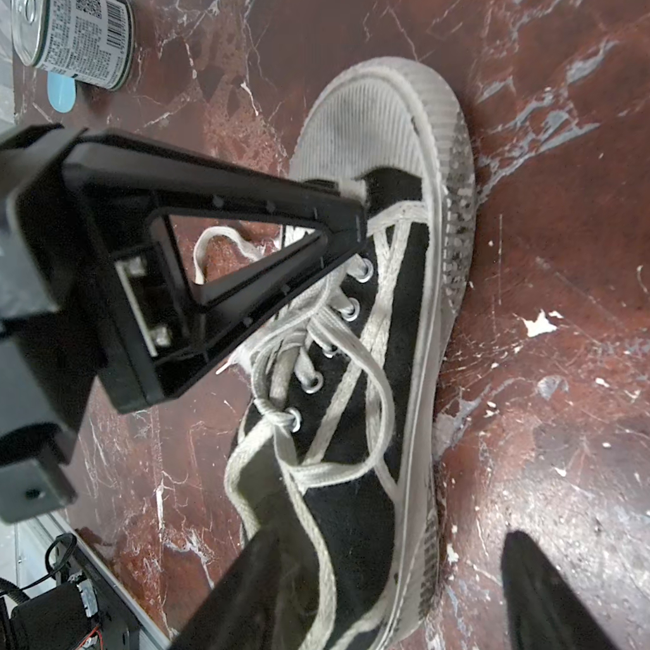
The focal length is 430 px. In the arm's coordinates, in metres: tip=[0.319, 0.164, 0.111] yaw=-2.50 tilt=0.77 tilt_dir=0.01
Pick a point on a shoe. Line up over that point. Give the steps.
Shoe: at (331, 464)
Going straight down, the gripper lands at: (534, 426)
Offset right in the picture ≈ -0.042 m
Offset up in the picture ≈ 0.000 m
Picture right, in the arm's axes = (cos(yaw), sin(yaw)) = (cos(-2.50), sin(-2.50)) = (-0.801, -0.598)
Picture up, in the arm's axes = (-sin(yaw), cos(yaw)) = (0.598, -0.801)
Move = offset right * picture right + offset up * picture up = -0.042 * (-0.801, -0.598) + 0.000 * (0.598, -0.801) = (0.034, 0.025) m
Target = tip + move = (0.319, 0.164) + (0.034, 0.025) = (0.353, 0.189) m
Distance to move = sqrt(0.034^2 + 0.025^2) = 0.042 m
Lined up before the move (within 0.02 m)? 0.042 >= 0.02, so no
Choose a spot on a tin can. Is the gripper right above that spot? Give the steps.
Tin can: at (73, 23)
Going straight down, the gripper lands at: (534, 426)
Offset right in the picture ≈ -0.335 m
Offset up in the picture ≈ 0.244 m
Picture right, in the arm's axes = (cos(yaw), sin(yaw)) = (cos(-2.50), sin(-2.50)) = (-0.801, -0.598)
Picture up, in the arm's axes = (-sin(yaw), cos(yaw)) = (0.598, -0.801)
Move = offset right * picture right + offset up * picture up = -0.335 * (-0.801, -0.598) + 0.244 * (0.598, -0.801) = (0.414, 0.005) m
Target = tip + move = (0.319, 0.164) + (0.414, 0.005) = (0.733, 0.169) m
Distance to move = sqrt(0.414^2 + 0.005^2) = 0.414 m
Lined up (within 0.02 m)? 0.414 >= 0.02, so no
